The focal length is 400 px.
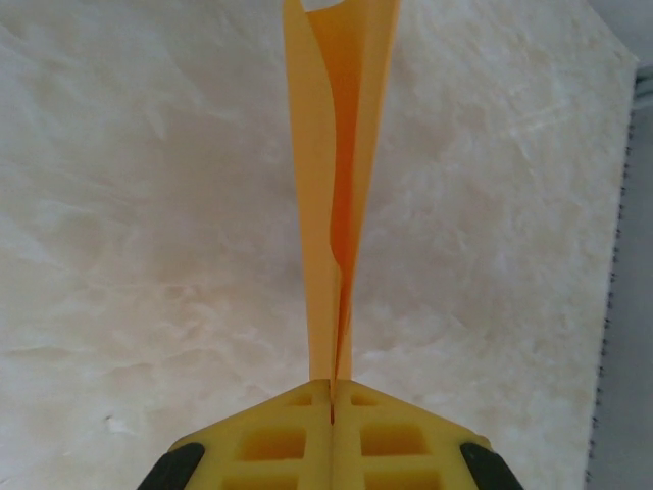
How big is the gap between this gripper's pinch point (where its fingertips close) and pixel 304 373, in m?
0.153

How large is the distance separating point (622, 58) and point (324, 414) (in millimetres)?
598

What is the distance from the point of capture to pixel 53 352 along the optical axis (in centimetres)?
17.7

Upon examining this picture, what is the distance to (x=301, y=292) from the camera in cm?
24.1

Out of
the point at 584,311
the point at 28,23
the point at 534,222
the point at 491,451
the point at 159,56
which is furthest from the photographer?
the point at 584,311

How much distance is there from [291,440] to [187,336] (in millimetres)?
151

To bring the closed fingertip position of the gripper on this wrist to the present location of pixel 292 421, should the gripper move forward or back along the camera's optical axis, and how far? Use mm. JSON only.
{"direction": "back", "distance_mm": 22}

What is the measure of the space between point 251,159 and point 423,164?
0.444 ft

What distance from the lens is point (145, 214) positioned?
0.199 metres

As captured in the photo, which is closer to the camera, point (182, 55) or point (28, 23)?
point (28, 23)

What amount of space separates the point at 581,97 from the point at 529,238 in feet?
0.605

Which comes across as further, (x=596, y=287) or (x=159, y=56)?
(x=596, y=287)

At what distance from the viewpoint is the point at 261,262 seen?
230 millimetres

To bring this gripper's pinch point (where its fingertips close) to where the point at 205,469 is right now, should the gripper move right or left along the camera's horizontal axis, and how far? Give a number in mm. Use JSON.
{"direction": "left", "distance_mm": 18}

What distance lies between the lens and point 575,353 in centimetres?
39.7

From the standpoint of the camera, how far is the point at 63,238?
0.593 ft

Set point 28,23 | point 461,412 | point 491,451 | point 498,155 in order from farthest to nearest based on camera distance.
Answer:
point 498,155, point 461,412, point 28,23, point 491,451

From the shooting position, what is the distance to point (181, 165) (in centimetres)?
20.9

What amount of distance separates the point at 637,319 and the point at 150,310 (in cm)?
52.3

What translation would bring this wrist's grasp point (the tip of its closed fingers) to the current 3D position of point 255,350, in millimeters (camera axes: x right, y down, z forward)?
(-41, 22, 132)

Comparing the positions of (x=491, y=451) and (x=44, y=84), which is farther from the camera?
(x=44, y=84)

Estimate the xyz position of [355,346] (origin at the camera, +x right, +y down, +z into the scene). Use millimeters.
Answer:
(19, 63, 260)

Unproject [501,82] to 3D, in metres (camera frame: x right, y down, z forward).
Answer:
(0.154, -0.148, 0.352)

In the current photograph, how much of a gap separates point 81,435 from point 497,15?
0.430 metres

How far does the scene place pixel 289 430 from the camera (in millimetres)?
71

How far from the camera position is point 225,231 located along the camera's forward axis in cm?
22.0

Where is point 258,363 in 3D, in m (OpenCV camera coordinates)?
(-0.038, 0.065, 0.226)
